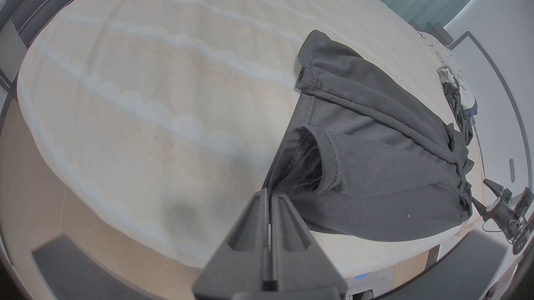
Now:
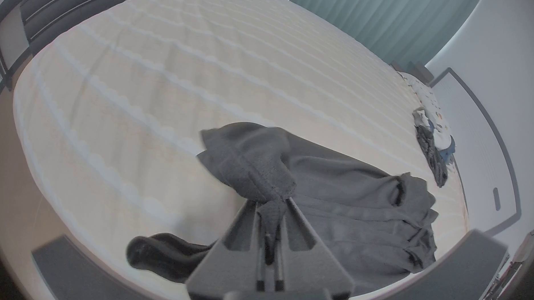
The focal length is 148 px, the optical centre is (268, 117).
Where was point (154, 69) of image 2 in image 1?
[190, 3]
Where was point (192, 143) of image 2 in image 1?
[259, 66]
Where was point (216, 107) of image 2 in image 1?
[273, 33]
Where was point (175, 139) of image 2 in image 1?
[237, 62]
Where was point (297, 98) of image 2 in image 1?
[346, 35]
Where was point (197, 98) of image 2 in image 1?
[249, 25]
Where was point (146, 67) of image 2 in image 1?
[179, 2]
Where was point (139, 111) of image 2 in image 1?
[183, 38]
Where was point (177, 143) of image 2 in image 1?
[241, 67]
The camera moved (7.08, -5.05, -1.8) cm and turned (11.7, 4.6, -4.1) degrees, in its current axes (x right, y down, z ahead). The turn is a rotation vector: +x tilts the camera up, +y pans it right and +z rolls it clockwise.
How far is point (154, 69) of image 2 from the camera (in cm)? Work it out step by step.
Same point in image 1: (190, 3)
Lens distortion: too large to triangulate
Depth by eye: about 18.9 cm
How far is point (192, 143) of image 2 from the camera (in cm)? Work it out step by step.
Same point in image 1: (259, 66)
Lens distortion: too large to triangulate
Depth by eye: about 15.9 cm
